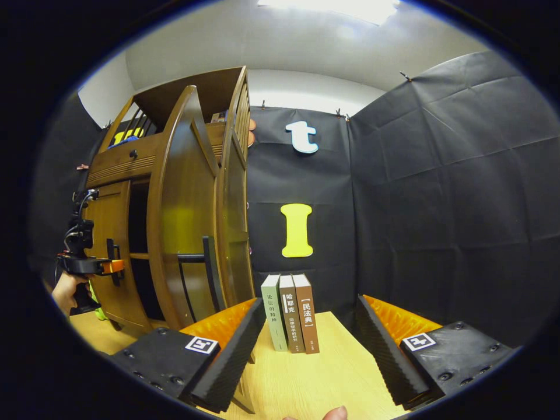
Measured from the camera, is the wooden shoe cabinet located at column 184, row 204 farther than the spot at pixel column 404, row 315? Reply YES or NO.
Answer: YES.
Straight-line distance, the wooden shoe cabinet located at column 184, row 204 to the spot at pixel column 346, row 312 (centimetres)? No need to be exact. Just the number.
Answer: 114
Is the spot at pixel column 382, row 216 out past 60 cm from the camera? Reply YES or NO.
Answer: YES.
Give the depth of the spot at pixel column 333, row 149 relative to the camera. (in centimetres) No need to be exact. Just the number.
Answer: 113
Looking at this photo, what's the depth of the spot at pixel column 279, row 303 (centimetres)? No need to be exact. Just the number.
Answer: 44
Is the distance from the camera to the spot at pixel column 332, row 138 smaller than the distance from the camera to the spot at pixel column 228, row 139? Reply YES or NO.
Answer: NO.
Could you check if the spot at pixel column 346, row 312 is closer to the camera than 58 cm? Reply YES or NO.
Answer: NO.
